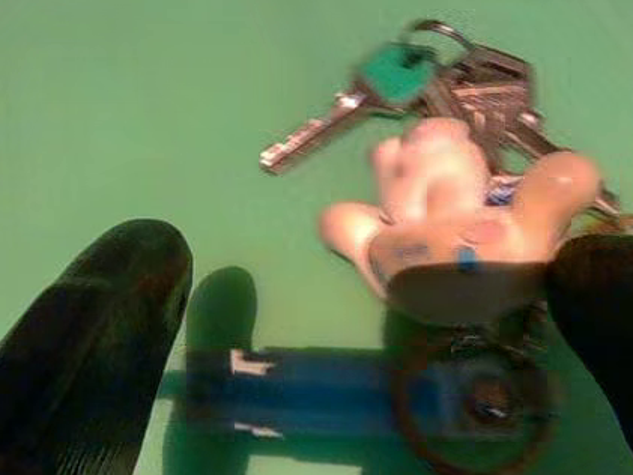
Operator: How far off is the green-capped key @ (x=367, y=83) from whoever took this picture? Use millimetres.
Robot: Roughly 137 mm
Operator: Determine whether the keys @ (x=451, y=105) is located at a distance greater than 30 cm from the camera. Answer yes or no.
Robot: No
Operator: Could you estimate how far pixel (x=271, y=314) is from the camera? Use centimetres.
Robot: Roughly 12.3 cm
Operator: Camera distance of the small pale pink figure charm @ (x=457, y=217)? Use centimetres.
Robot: Roughly 10.6 cm
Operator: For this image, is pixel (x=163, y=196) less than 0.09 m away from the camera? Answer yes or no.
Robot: No
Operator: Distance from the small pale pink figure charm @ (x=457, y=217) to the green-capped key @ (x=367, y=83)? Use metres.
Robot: Roughly 0.046 m
